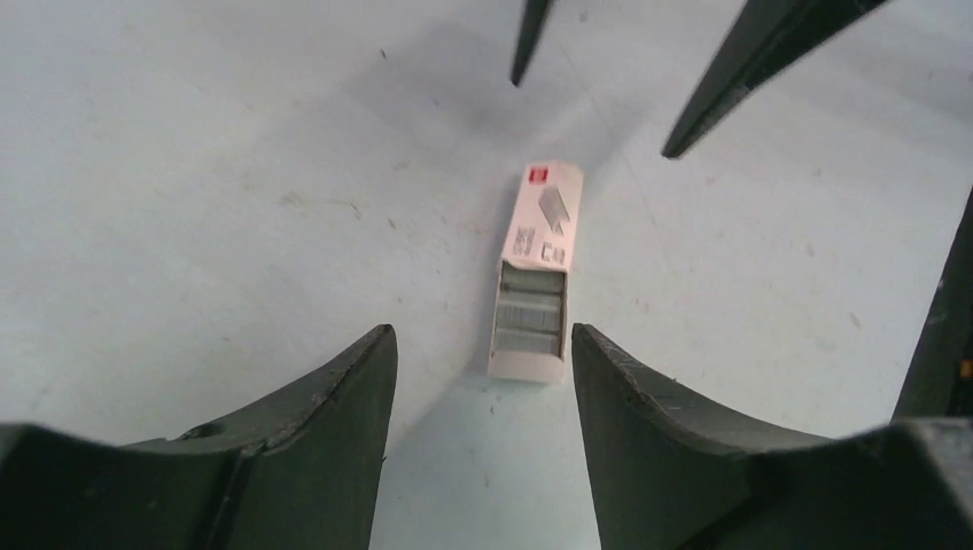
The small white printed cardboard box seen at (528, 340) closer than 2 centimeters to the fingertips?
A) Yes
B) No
B
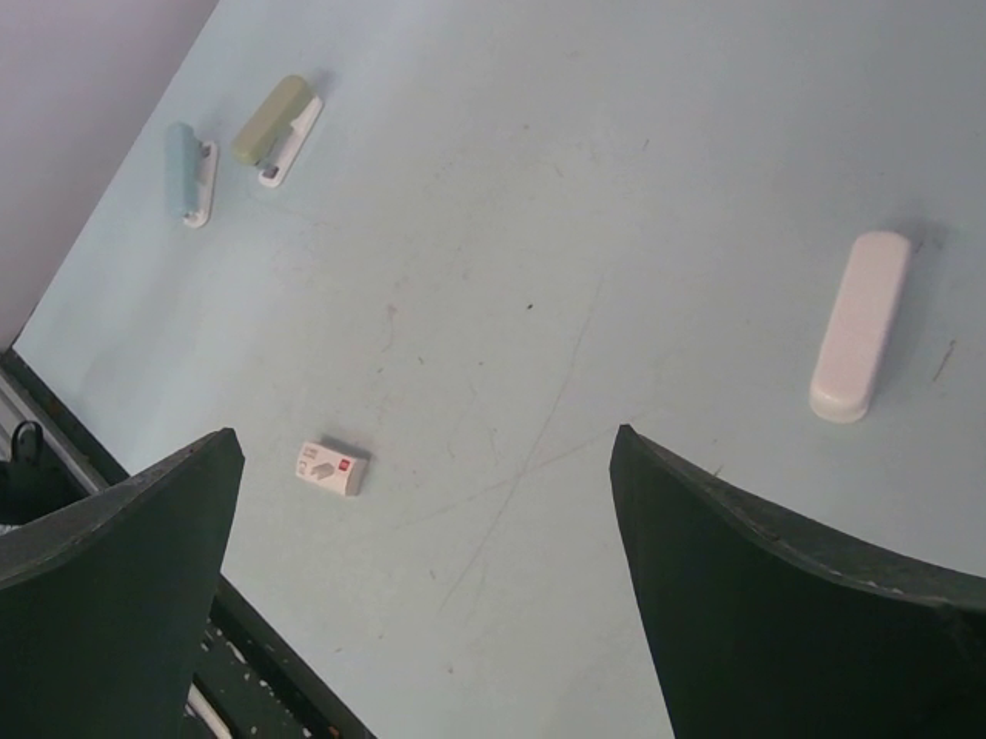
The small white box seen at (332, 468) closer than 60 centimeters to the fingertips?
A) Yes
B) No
A
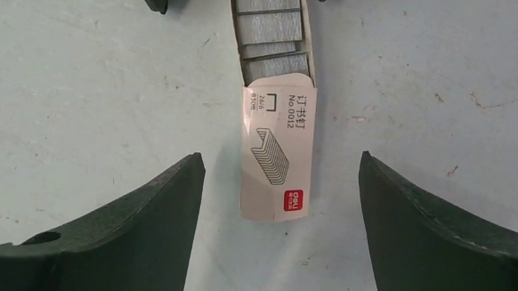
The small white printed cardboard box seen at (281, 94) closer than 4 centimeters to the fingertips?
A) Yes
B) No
A
